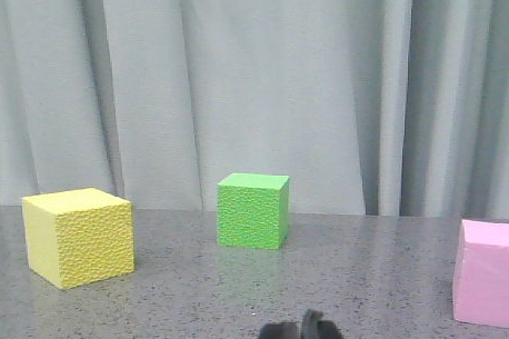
Q: If the wrist turned the camera toward the yellow cube near [78, 230], would it be turning left or right?
A) right
B) left
A: B) left
Q: Does the yellow cube near [78, 230] fall inside the right half of the frame?
A) no
B) yes
A: A) no
